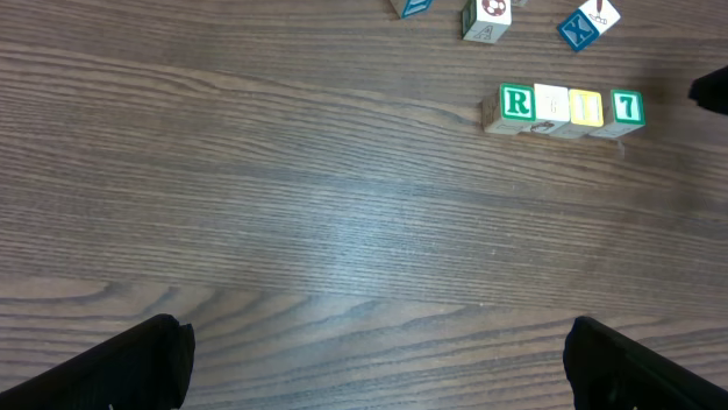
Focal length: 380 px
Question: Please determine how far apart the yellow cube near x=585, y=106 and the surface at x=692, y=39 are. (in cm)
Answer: 19.0

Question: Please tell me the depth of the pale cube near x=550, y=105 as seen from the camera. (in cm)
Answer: 29.9

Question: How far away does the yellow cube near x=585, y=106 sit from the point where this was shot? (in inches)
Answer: 12.0

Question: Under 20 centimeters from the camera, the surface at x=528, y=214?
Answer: no

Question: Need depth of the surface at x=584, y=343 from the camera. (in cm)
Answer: 8.3

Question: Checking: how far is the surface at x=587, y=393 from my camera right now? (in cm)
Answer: 8.1

